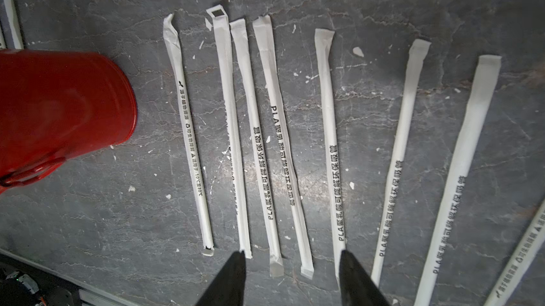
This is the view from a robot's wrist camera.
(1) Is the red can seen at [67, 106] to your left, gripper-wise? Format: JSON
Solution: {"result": true}
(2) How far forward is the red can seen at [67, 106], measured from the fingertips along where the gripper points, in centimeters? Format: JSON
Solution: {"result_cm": 9.9}
